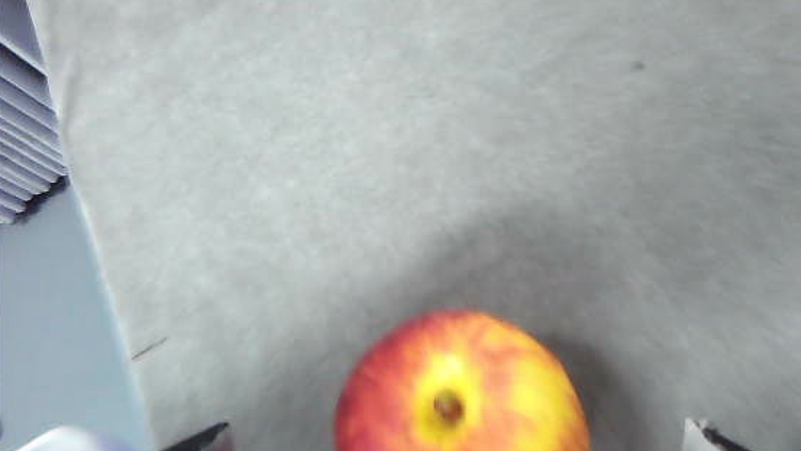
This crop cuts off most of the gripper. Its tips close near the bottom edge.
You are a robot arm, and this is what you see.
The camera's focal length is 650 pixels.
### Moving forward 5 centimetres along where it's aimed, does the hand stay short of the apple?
no

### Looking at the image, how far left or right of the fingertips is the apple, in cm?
left 0.1 centimetres

